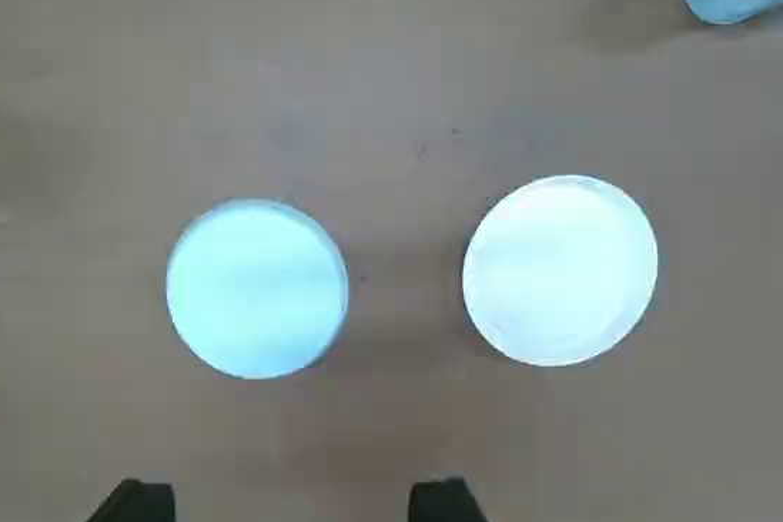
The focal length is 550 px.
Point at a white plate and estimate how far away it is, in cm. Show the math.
Position in the image: (559, 267)
Endpoints: (462, 270), (656, 270)
Size in the image = 656 - 462 = 194 px
Actual size ≈ 18.4 cm
Distance from the camera = focal length * actual size / size in the image = 550 * 18.4 / 194 = 52.2 cm
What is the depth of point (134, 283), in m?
0.552
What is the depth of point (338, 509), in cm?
61.5
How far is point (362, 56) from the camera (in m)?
0.493
